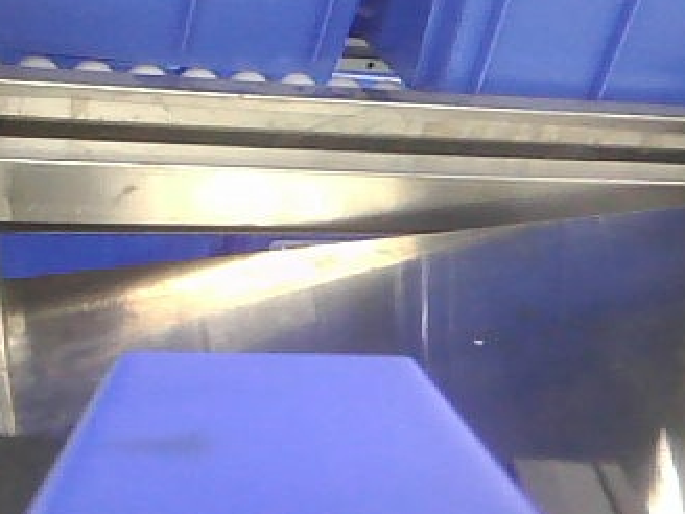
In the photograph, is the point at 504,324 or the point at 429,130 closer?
the point at 504,324

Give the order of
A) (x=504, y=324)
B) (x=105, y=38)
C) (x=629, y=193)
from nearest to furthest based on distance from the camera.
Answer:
1. (x=504, y=324)
2. (x=105, y=38)
3. (x=629, y=193)

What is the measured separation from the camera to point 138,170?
1.887ft

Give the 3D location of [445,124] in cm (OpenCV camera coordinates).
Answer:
(6.6, -8.6, 68.7)

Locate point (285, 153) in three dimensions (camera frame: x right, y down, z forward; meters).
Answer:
(-0.036, -0.062, 0.629)

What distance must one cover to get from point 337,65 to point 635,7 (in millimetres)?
203

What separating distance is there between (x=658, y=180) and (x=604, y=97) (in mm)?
71

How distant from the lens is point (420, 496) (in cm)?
8.3

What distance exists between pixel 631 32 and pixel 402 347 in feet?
1.03

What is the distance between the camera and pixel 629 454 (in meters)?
0.51

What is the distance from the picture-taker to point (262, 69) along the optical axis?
2.322ft

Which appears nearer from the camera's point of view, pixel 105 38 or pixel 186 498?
pixel 186 498

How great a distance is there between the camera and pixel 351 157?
0.65 m

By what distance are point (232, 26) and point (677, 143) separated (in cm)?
32.9

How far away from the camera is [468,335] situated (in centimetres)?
57.5

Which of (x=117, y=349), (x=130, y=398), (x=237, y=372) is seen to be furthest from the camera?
(x=117, y=349)

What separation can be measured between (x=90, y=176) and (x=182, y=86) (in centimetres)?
8.7

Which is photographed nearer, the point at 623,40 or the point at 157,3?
the point at 157,3

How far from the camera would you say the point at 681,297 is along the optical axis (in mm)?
630

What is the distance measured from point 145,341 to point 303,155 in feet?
0.54

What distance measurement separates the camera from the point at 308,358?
13.8 cm

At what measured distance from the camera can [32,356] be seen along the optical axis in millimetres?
520

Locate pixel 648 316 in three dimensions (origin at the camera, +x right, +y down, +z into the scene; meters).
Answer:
(0.173, 0.035, 0.611)
